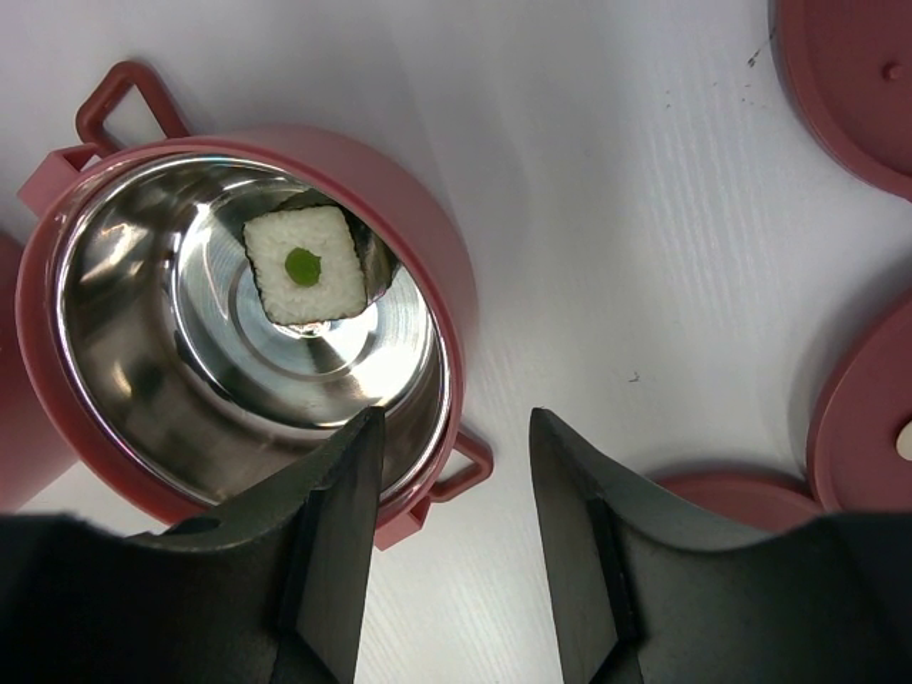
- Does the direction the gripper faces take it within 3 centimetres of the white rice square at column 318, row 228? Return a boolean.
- false
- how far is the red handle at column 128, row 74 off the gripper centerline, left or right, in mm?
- left by 118 millimetres
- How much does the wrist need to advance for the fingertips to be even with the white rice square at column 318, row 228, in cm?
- about 7.4 centimetres
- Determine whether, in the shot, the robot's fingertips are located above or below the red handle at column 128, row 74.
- below
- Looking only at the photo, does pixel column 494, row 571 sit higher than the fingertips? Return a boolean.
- false
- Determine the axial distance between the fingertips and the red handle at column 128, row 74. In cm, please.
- about 12.2 centimetres
